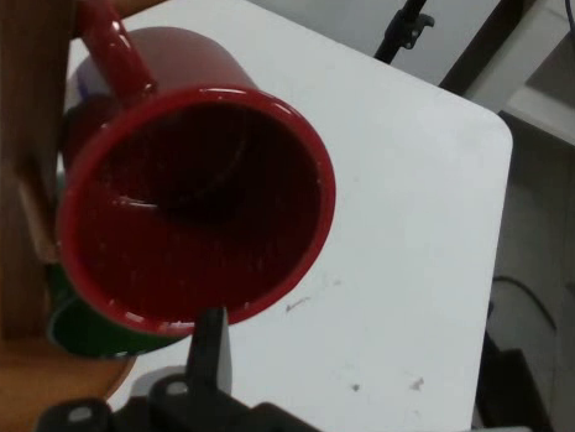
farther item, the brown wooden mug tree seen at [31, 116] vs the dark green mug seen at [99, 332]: The dark green mug
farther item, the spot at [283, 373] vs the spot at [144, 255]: The spot at [283, 373]
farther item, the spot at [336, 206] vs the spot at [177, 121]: The spot at [336, 206]
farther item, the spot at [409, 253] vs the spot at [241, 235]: The spot at [409, 253]
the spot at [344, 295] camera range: 548 mm
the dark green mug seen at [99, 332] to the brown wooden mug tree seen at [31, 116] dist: 179 mm
